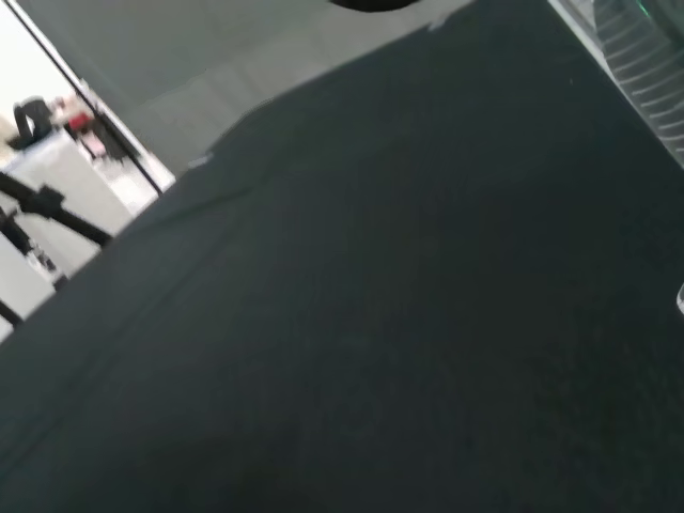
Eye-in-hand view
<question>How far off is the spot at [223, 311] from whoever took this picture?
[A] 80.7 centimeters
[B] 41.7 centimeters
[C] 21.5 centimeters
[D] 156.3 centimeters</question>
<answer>[B] 41.7 centimeters</answer>
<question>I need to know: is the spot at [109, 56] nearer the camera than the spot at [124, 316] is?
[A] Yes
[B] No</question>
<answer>[B] No</answer>
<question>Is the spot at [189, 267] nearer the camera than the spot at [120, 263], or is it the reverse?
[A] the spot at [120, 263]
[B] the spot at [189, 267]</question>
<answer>[B] the spot at [189, 267]</answer>
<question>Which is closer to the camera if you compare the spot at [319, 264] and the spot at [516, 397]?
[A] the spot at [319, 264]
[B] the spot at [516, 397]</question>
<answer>[B] the spot at [516, 397]</answer>
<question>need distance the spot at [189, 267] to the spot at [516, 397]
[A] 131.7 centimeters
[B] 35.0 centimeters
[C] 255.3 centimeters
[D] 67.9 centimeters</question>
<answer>[B] 35.0 centimeters</answer>
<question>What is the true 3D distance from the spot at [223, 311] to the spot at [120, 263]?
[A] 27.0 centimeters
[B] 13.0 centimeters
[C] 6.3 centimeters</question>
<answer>[A] 27.0 centimeters</answer>
